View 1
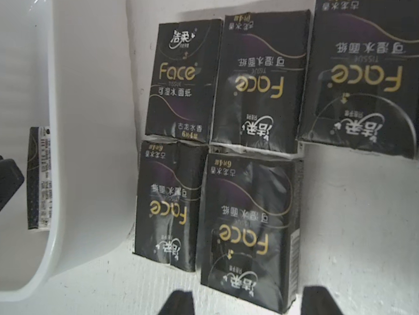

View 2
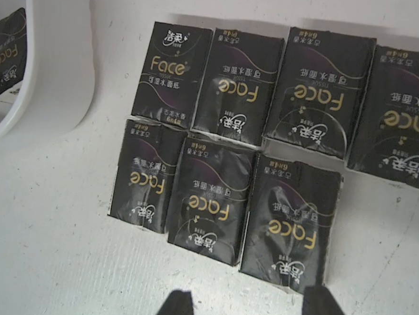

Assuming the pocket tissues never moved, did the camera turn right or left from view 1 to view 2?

left

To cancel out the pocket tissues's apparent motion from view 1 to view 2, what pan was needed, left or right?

right

